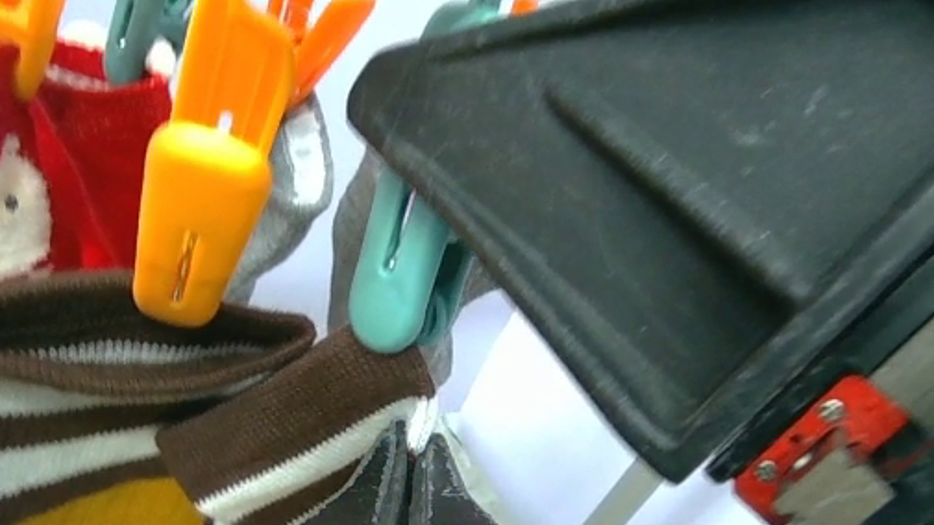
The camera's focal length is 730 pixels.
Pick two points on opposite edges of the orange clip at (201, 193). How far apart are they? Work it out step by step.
Real size: about 5.7 cm
Endpoints: (162, 321), (258, 12)
Apparent size = sqrt((258 - 162)^2 + (321 - 12)^2) = 324 px
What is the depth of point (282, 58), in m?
0.113
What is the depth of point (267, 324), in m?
0.154
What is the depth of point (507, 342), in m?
0.783
